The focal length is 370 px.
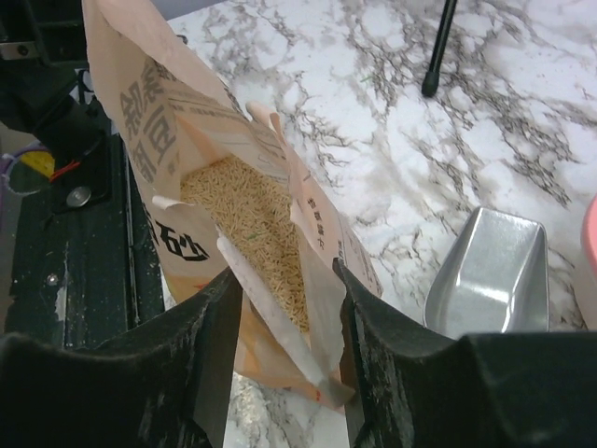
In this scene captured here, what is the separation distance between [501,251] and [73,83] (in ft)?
1.52

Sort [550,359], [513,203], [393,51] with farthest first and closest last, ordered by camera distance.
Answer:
[393,51] > [513,203] > [550,359]

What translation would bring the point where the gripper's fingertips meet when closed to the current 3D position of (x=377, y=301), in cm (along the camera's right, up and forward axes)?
(2.8, -0.2, -4.5)

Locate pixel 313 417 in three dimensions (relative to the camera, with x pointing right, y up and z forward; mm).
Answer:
(10, -144, 274)

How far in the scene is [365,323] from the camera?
0.09m

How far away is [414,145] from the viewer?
39.1 centimetres

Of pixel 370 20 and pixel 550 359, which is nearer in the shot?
pixel 550 359

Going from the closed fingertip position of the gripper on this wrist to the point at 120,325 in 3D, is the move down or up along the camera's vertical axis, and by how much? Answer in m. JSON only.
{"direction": "down", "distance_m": 0.073}

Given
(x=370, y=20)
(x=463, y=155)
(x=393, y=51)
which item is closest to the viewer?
(x=463, y=155)

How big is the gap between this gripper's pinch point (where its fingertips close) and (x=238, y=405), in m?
0.19

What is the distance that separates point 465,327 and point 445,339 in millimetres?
240

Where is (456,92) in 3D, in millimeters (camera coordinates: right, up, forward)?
(180, 154, 420)

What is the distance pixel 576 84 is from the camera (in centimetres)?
39.8

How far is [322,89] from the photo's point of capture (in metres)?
0.46

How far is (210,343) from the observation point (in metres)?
0.10

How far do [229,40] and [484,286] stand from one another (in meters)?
0.49

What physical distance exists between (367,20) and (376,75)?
4.80 inches

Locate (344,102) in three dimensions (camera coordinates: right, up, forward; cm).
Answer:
(5.3, 14.9, 44.1)

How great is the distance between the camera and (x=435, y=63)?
1.324 feet

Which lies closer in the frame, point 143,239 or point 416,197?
point 416,197

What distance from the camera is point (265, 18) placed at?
0.56 meters

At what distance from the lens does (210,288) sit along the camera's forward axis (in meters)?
0.12

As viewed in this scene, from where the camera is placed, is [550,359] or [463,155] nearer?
[550,359]

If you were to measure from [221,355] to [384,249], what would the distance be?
9.71 inches

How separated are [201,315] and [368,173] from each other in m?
0.31

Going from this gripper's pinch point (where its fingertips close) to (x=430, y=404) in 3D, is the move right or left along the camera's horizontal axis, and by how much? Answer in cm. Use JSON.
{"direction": "right", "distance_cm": 2.3}

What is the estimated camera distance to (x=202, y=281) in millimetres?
171
